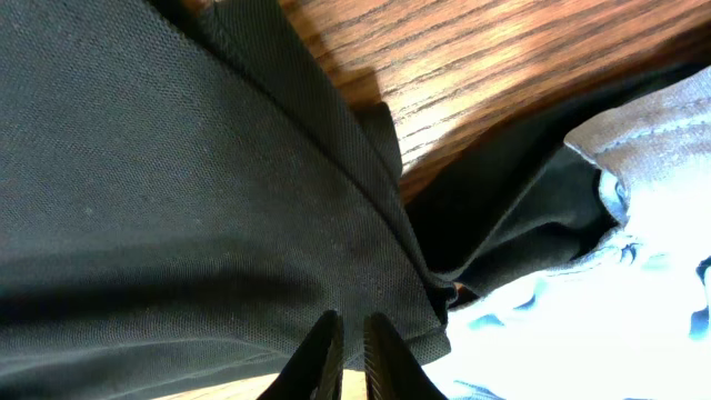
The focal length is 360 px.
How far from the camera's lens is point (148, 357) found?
0.174m

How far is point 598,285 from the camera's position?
0.468 ft

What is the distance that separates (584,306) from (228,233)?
0.152 metres

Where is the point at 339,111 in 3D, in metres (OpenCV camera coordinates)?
(-0.004, -0.026, 0.107)

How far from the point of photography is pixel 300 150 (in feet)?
0.368

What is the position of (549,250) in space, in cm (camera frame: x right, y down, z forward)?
(6.9, 1.8, 12.5)

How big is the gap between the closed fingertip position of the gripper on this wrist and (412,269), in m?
0.044

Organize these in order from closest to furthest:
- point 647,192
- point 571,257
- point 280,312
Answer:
point 647,192, point 571,257, point 280,312

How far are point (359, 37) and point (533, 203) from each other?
0.253ft

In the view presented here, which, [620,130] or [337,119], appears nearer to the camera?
[620,130]

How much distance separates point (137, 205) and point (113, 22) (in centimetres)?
5.9

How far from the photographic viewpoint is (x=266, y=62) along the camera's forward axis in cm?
9.9

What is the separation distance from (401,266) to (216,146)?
0.247 feet

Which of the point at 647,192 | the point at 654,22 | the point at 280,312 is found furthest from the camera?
the point at 280,312

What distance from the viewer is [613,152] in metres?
0.085

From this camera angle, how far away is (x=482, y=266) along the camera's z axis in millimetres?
129

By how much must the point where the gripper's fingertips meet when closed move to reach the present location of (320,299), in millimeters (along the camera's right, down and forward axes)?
(-13, 6, 51)

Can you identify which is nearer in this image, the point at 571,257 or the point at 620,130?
the point at 620,130

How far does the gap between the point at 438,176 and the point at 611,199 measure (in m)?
0.056

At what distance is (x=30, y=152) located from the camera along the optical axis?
11.1cm

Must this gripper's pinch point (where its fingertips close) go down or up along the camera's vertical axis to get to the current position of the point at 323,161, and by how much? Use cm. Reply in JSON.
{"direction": "up", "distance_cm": 4.6}

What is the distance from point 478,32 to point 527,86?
2.4 centimetres

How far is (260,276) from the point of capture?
0.143 metres

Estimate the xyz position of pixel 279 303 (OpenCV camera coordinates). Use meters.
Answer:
(-0.030, 0.043, 0.147)

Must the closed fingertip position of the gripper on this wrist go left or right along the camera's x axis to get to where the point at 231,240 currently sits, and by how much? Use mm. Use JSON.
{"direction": "left", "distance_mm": 45}

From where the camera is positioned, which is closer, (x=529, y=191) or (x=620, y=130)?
(x=620, y=130)

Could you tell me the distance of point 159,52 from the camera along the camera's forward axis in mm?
95
